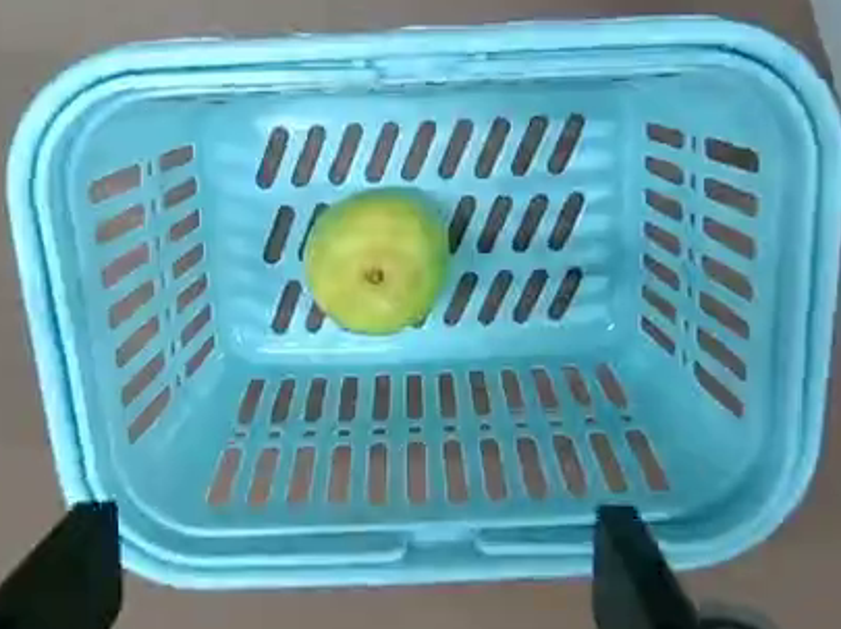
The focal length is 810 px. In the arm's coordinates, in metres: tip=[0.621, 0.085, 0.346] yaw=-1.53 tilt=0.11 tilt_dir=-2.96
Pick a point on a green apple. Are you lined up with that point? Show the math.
Green apple: pixel (374, 254)
Spot straight below the gripper: (389, 227)
Gap right in the image ≈ -0.008 m
Gap up in the image ≈ -0.014 m
Image right, in the arm's axes = (cos(yaw), sin(yaw)) = (cos(-1.53), sin(-1.53)) = (0.041, -0.999)
Image up, in the arm's axes = (-sin(yaw), cos(yaw)) = (0.999, 0.041)
Move = gap right · image right + gap up · image up = -0.008 · (0.041, -0.999) + (-0.014) · (0.999, 0.041) = (-0.014, 0.007) m
Target = tip + move = (0.621, 0.085) + (-0.014, 0.007) = (0.607, 0.092) m
Length of the move = √((-0.014)² + 0.007²) = 0.016 m
Lined up (within 0.02 m)? 0.016 < 0.02, so yes
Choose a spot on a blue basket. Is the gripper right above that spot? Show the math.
Blue basket: pixel (634, 173)
Spot straight below the gripper: (389, 227)
Gap right in the image ≈ 0.144 m
Gap up in the image ≈ 0.021 m
Image right, in the arm's axes = (cos(yaw), sin(yaw)) = (cos(-1.53), sin(-1.53)) = (0.041, -0.999)
Image up, in the arm's axes = (-sin(yaw), cos(yaw)) = (0.999, 0.041)
Move = gap right · image right + gap up · image up = 0.144 · (0.041, -0.999) + 0.021 · (0.999, 0.041) = (0.027, -0.143) m
Target = tip + move = (0.621, 0.085) + (0.027, -0.143) = (0.648, -0.058) m
Length of the move = √(0.027² + (-0.143)²) = 0.146 m
Lined up (within 0.02 m)? 0.146 ≥ 0.02, so no
